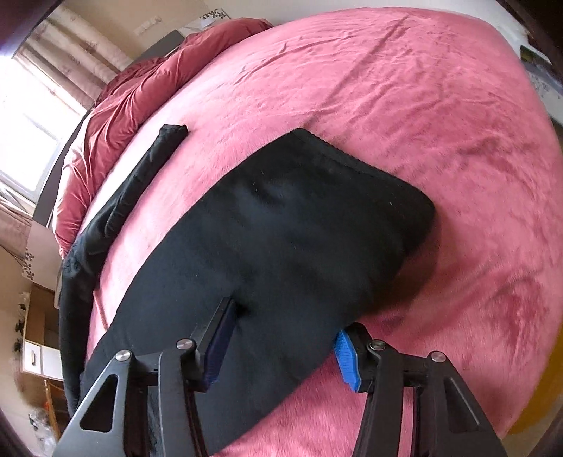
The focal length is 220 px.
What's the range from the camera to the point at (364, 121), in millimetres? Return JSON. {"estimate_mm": 163}
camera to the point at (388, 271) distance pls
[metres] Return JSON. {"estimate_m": 0.107}
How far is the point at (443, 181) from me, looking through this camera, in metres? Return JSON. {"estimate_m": 0.114}
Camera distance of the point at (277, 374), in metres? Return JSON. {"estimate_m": 0.111}
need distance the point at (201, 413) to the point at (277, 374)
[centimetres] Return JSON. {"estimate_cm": 7.1}
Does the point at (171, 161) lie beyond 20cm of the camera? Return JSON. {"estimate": true}
